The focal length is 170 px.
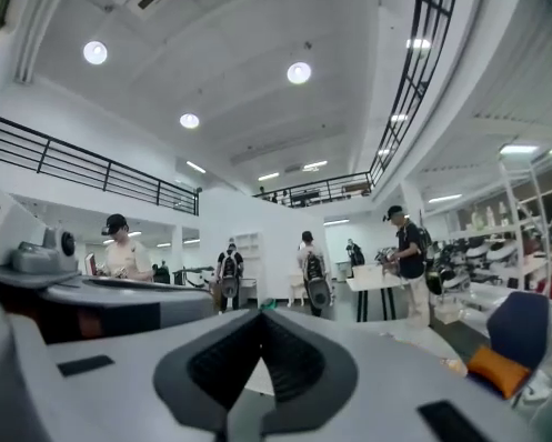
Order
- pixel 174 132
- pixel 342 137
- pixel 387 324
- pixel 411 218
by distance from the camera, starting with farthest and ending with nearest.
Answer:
pixel 342 137 → pixel 174 132 → pixel 411 218 → pixel 387 324

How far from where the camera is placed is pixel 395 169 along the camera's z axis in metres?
2.968

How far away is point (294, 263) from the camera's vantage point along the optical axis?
398.5 cm

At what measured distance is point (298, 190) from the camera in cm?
593.8

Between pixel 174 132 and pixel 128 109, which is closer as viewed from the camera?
pixel 128 109

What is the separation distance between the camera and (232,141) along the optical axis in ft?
18.625

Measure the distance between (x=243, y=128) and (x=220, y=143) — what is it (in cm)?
113.5

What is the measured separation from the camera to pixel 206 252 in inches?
180.47

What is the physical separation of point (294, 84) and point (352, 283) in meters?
4.875

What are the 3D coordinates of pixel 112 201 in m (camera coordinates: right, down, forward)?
(-3.420, -0.435, 2.615)

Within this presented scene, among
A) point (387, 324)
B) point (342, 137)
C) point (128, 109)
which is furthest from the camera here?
point (342, 137)

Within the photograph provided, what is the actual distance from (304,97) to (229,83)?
213.9cm

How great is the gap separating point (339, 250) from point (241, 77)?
224.79 inches

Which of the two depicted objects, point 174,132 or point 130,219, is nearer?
point 130,219

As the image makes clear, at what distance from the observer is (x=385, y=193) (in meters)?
3.789

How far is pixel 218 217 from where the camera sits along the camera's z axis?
467.9cm

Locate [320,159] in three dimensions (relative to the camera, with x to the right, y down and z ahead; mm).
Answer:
(1928, -2651, 6919)

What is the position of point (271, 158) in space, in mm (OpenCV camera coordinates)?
(-168, -2636, 6790)

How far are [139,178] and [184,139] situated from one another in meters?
2.220

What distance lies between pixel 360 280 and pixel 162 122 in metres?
6.353

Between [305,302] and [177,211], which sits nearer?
[305,302]

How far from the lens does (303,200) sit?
18.915 feet

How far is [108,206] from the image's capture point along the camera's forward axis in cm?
251.7
